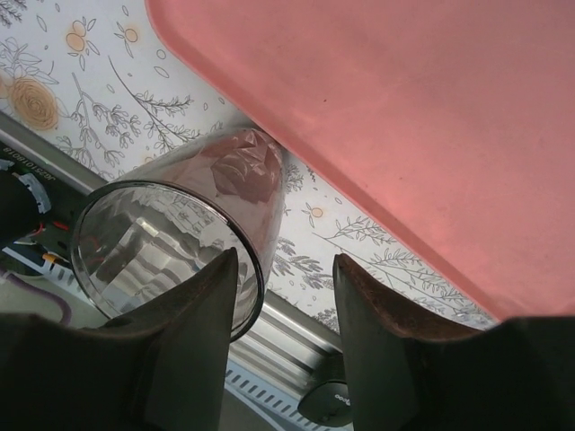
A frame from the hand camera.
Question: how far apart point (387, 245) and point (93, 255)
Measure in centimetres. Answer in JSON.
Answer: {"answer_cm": 20.6}

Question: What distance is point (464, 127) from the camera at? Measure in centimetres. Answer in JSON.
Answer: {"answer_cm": 22.4}

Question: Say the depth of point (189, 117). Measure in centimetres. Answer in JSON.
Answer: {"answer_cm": 25.4}

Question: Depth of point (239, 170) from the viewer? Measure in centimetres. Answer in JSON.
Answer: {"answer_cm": 16.7}

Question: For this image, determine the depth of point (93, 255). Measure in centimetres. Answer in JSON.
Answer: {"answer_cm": 14.8}

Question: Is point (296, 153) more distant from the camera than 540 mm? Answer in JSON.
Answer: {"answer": false}

